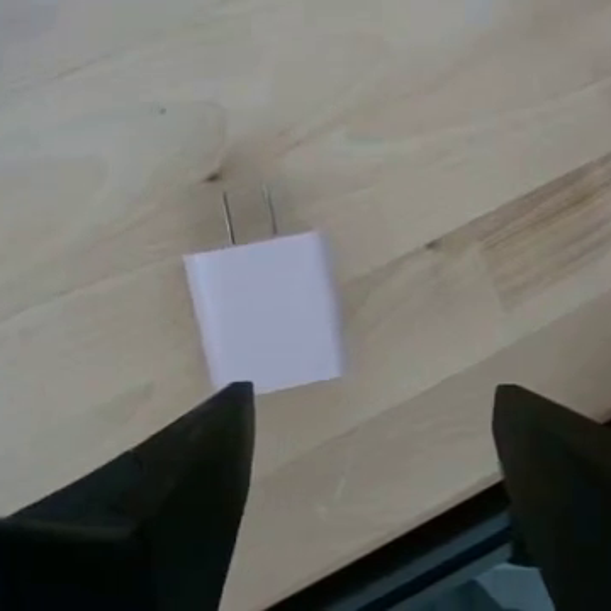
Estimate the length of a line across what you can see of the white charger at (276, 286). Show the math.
Physical span ≈ 3.9 cm
Edge pixels: (193, 303), (331, 275)
Span in pixels = √((331 - 193)² + (303 - 275)²) = 141 px
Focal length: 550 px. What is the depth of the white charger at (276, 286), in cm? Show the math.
Distance = focal length · physical span / span in pixels = 550 · 3.9 / 141 = 15.2 cm
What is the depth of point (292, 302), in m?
0.152
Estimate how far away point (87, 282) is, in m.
0.166
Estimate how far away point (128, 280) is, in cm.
16.8
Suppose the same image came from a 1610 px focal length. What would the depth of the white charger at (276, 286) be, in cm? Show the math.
Distance = focal length · physical span / span in pixels = 1610 · 3.9 / 141 = 44.5 cm
